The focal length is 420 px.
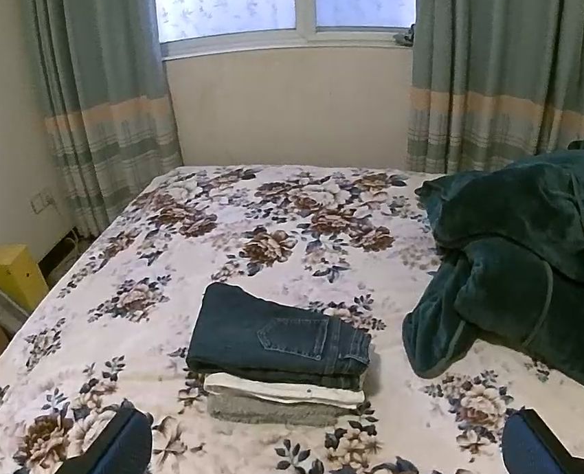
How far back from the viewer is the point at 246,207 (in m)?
1.50

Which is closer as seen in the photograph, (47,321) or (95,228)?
(47,321)

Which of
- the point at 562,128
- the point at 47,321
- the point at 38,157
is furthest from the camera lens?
the point at 38,157

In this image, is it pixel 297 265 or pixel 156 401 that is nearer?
pixel 156 401

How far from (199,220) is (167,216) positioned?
0.15 m

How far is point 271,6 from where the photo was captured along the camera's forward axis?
178.6 cm

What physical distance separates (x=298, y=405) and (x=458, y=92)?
138.5 centimetres

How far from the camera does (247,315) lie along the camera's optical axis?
0.82 meters

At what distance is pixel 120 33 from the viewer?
1.76 m

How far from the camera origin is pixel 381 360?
2.842 feet

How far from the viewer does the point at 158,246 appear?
1.33 meters

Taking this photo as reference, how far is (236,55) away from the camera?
1801 mm

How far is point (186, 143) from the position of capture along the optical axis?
208.2cm

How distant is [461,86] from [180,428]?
1.55 m

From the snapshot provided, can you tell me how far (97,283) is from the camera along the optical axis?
119.9 centimetres

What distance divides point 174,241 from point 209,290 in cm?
52.8

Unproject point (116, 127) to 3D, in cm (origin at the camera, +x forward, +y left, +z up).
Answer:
(198.8, 90.4, 57.9)

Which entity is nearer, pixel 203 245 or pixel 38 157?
pixel 203 245

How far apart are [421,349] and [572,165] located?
644 mm

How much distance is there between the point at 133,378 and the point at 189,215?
2.416 ft

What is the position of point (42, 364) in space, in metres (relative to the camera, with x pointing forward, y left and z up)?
(0.924, 0.662, -0.308)

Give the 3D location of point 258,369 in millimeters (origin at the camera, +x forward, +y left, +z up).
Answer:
(723, 62, -235)

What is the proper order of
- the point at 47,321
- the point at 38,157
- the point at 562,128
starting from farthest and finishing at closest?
the point at 38,157, the point at 562,128, the point at 47,321
